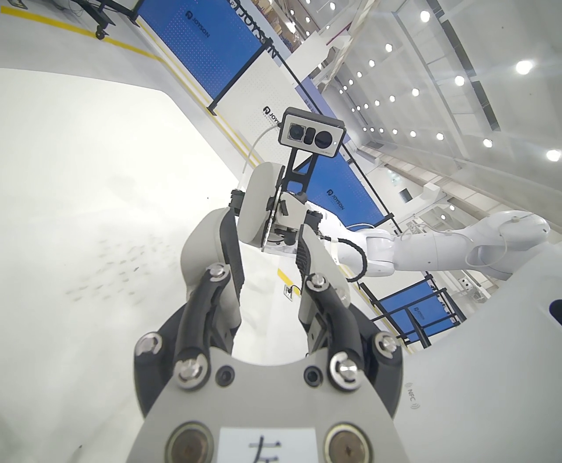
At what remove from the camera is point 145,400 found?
57 mm

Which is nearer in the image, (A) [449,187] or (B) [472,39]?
(B) [472,39]

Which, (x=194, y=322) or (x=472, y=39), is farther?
(x=472, y=39)

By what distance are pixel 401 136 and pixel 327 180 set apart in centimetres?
444.4

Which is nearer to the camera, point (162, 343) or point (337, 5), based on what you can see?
point (162, 343)

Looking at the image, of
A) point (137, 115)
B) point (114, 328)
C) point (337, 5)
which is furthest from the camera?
point (337, 5)

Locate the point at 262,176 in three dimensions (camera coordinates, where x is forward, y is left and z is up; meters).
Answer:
(0.145, 0.007, 0.038)

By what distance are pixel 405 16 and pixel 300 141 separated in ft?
17.46

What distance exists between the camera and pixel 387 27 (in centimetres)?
376.9

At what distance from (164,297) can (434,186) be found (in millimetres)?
6674

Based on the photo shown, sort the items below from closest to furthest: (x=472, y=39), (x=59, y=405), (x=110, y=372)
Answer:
(x=59, y=405) → (x=110, y=372) → (x=472, y=39)

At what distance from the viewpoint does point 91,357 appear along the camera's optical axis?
18.4 centimetres

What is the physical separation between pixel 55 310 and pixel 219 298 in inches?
8.25

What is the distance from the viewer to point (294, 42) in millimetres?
4701

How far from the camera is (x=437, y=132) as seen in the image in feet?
15.18

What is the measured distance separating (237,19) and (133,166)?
3030 millimetres

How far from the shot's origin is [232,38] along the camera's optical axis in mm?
2373

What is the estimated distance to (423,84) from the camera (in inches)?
159.52

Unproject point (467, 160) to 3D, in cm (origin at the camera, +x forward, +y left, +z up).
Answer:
(438.0, -429.1, 156.0)

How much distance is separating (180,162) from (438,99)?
560.4 cm

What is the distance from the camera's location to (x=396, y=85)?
15.481 feet

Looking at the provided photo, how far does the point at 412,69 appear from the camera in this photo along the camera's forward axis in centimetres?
401.6

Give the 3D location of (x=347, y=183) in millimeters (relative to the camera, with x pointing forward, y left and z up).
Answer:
(2930, -1046, 677)
